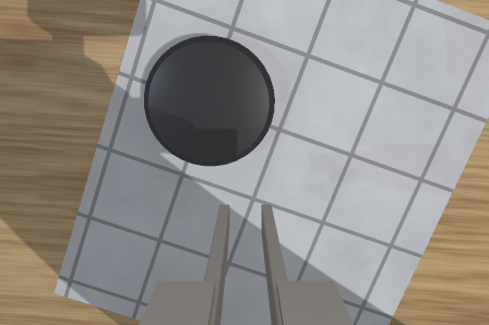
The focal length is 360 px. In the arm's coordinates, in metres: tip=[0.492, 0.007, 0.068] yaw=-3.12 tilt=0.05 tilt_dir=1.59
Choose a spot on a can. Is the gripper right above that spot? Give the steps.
Can: pixel (209, 100)
Spot straight below the gripper: (245, 152)
Error right in the picture ≈ -0.023 m
Error up in the picture ≈ 0.043 m
Picture right, in the arm's axes = (cos(yaw), sin(yaw)) = (cos(-3.12), sin(-3.12)) = (-1.000, -0.022)
Picture up, in the arm's axes = (-sin(yaw), cos(yaw)) = (0.022, -1.000)
Move = error right * picture right + error up * picture up = -0.023 * (-1.000, -0.022) + 0.043 * (0.022, -1.000) = (0.024, -0.042) m
Goal = tip + move = (0.492, 0.007) + (0.024, -0.042) = (0.516, -0.035) m
Distance to move = sqrt(0.024^2 + (-0.042)^2) = 0.048 m
Lined up (within 0.02 m)? 0.048 >= 0.02, so no
